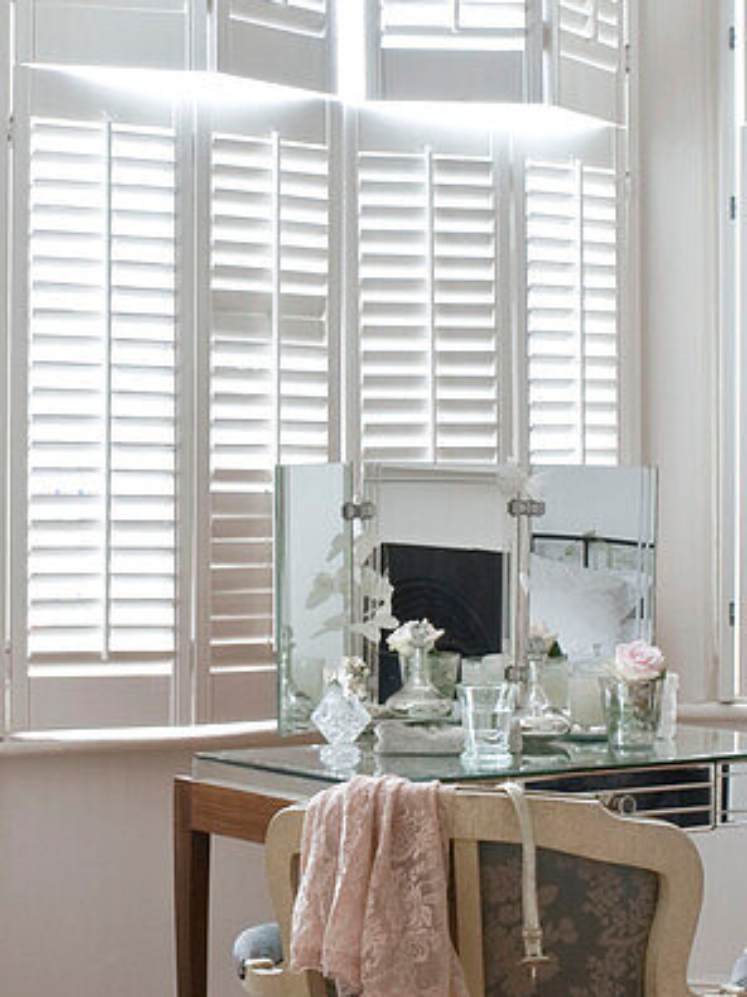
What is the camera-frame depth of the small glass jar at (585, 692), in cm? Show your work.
Edge pixels: (588, 656), (588, 737)
True size across the line of sight ≈ 14.2 cm
Size in pixels = 737 − 656 = 81 px
Focal length ≈ 2400 px
Depth = focal length × true size / size in pixels = 2400 × 14.2 / 81 = 420.7 cm
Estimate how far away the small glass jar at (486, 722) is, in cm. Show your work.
Edge pixels: (488, 681), (490, 776)
True size across the line of sight ≈ 16.0 cm
Size in pixels = √((490 − 488)² + (776 − 681)²) = 95 px
Depth = focal length × true size / size in pixels = 2400 × 16.0 / 95 = 404.2 cm
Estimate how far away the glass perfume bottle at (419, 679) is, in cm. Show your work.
Edge pixels: (414, 620), (420, 722)
True size across the line of sight ≈ 18.0 cm
Size in pixels = √((420 − 414)² + (722 − 620)²) = 102 px
Depth = focal length × true size / size in pixels = 2400 × 18.0 / 102 = 423.5 cm
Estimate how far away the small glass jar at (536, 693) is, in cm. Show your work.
Edge pixels: (545, 634), (545, 737)
True size across the line of sight ≈ 18.0 cm
Size in pixels = 737 − 634 = 103 px
Depth = focal length × true size / size in pixels = 2400 × 18.0 / 103 = 419.4 cm
